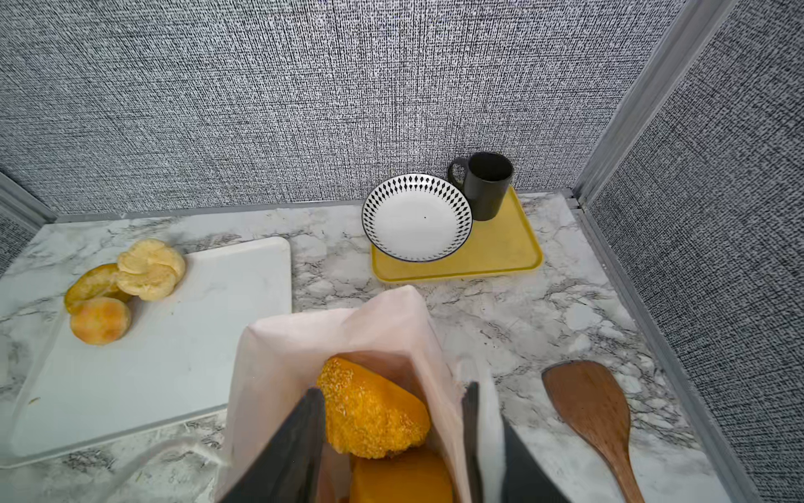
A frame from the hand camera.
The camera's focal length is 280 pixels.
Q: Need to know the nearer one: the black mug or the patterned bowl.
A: black mug
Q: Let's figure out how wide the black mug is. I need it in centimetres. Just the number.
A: 10.3
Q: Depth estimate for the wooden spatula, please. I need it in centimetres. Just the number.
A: 37.6
